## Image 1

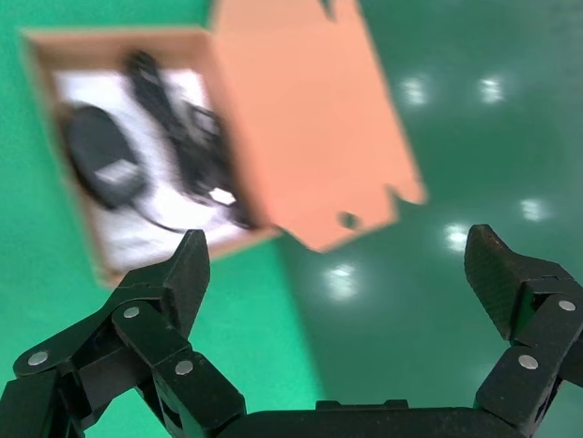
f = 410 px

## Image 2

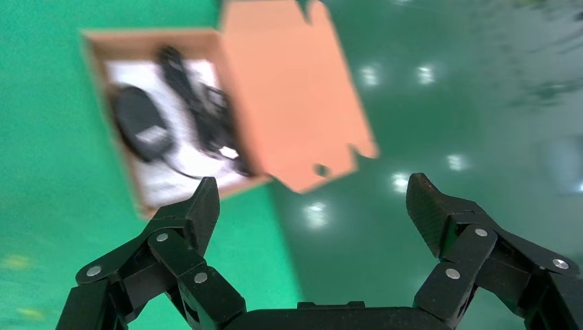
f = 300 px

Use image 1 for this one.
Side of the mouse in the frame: left.
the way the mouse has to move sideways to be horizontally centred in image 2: right.
